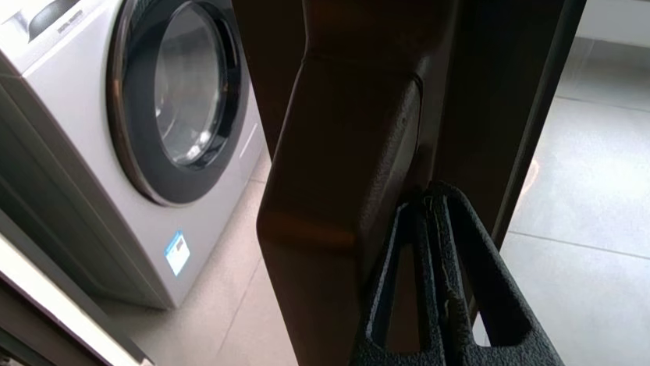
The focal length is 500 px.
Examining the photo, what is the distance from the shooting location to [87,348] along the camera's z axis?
36.02 inches

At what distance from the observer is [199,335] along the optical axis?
1247mm

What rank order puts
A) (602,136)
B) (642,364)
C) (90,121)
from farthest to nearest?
(602,136) → (642,364) → (90,121)

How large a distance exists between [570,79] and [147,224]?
1.534m

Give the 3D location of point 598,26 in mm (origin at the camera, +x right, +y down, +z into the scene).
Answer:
(1041, -598, 1840)

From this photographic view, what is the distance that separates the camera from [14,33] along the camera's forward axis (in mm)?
713

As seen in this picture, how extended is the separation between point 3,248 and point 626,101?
6.042ft

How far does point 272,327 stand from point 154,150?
52.3 cm

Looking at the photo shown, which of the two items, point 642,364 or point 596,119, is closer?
point 642,364

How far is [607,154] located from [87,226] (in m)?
1.501

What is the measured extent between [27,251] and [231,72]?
2.046 ft

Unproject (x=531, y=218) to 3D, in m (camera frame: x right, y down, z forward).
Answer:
(0.614, 0.106, 1.438)

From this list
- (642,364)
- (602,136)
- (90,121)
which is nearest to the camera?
(90,121)

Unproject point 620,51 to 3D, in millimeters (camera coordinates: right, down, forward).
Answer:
(1142, -513, 1849)

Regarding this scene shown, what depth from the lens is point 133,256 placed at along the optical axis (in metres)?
1.074

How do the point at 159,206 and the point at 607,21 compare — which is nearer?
the point at 159,206

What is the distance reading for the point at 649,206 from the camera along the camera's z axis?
1449mm

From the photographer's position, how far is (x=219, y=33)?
1129 mm

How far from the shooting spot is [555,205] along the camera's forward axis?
146.7 centimetres

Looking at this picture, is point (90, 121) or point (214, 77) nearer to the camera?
point (90, 121)

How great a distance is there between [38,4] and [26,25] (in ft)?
0.110

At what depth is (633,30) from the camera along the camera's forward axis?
1.807m

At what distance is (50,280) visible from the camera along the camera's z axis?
0.805 meters
